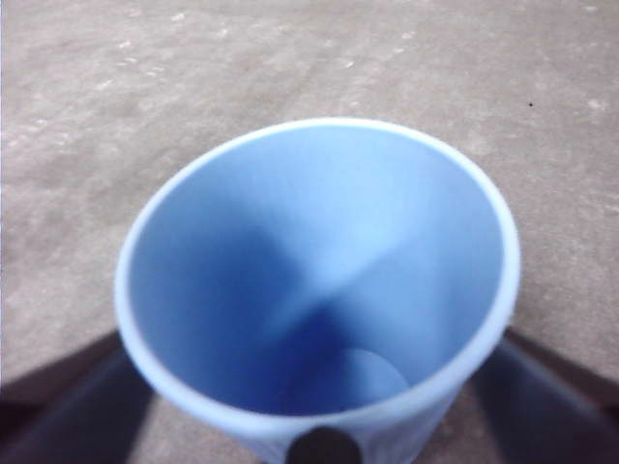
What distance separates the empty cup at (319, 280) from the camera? 155 mm
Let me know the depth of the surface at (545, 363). 95 mm
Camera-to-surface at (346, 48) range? 381 mm
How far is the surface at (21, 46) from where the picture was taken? 484 mm
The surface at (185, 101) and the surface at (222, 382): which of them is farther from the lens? the surface at (185, 101)
